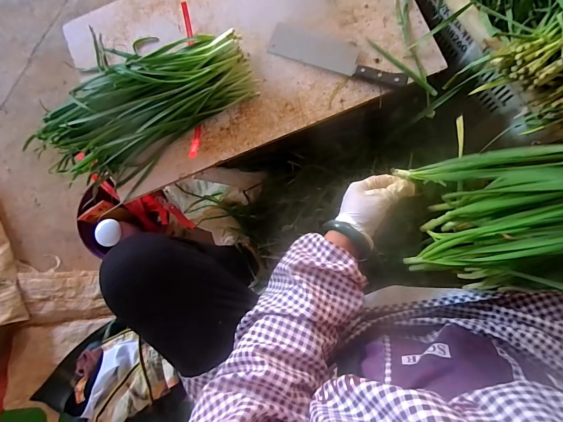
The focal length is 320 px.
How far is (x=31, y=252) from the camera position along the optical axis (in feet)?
3.236

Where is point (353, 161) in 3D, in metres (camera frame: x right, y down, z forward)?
(0.164, -0.112, 0.729)

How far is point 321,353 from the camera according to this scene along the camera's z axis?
34.4cm

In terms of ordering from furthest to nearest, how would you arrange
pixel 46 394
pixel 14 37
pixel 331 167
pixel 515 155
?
pixel 14 37 → pixel 46 394 → pixel 331 167 → pixel 515 155

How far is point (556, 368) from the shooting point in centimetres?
37.6

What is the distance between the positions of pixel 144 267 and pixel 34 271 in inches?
30.89

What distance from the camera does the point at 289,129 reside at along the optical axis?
614 millimetres

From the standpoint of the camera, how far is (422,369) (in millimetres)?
331

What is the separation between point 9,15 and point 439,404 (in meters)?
1.616

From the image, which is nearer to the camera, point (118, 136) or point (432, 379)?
point (432, 379)

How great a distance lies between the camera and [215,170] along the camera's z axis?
2.437 ft

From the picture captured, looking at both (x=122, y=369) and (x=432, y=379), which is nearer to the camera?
(x=432, y=379)

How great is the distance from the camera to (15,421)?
85.0cm

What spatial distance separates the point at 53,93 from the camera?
3.537 ft

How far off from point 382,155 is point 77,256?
93.0cm

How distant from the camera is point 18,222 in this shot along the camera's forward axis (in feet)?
3.353

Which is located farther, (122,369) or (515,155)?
(122,369)

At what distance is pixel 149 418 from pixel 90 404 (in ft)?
0.478

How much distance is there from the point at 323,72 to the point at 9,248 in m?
1.075

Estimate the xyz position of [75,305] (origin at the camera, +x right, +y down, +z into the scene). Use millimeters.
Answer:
(-580, 265, 904)

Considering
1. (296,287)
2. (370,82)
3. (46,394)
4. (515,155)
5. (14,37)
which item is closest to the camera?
(515,155)

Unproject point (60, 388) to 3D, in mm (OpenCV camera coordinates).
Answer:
(-586, 472, 853)

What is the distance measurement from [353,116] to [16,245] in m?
1.076
